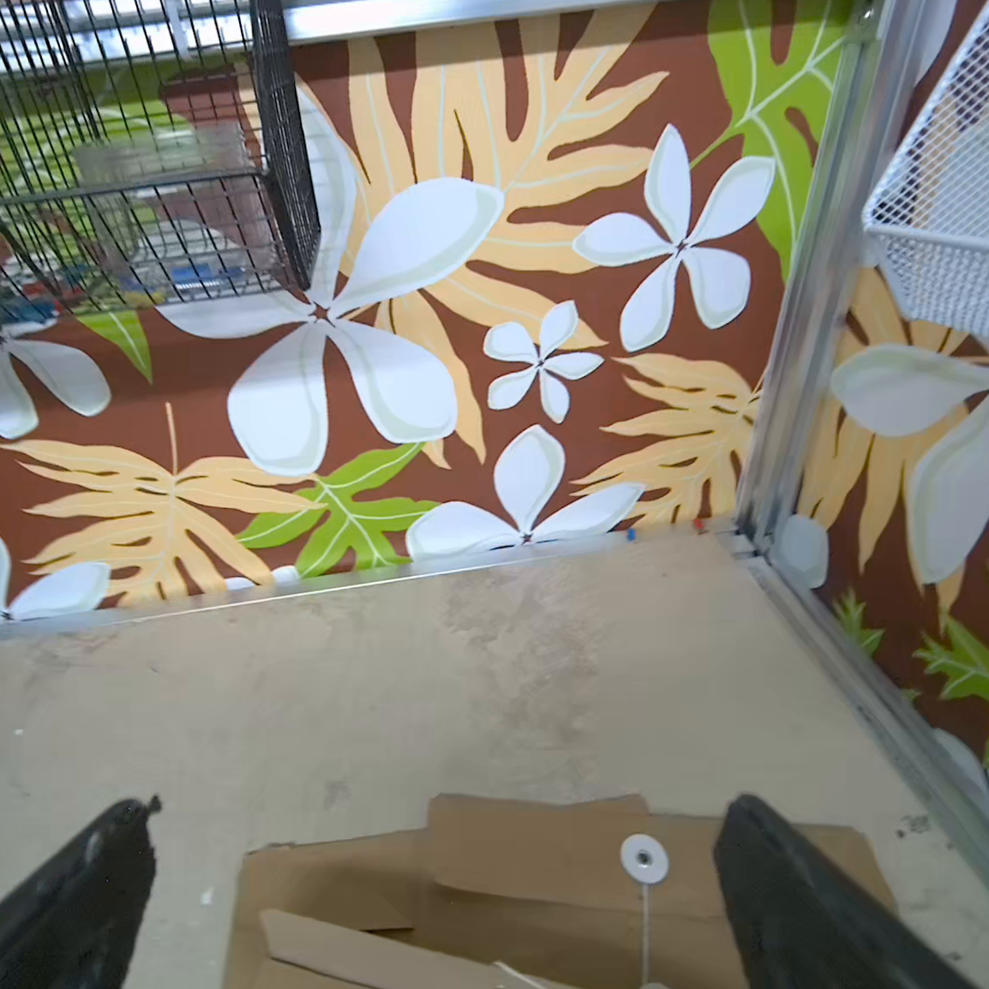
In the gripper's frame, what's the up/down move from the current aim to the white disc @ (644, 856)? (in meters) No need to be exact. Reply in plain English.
Seen from the wrist camera, the white disc @ (644, 856) sits off the gripper axis vertically, at 0.22 m down.
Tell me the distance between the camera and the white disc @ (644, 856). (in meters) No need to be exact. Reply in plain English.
From the lens, the white disc @ (644, 856) is about 0.32 m away.
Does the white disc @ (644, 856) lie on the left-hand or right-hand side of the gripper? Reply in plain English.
With respect to the fingers, the white disc @ (644, 856) is located on the right.
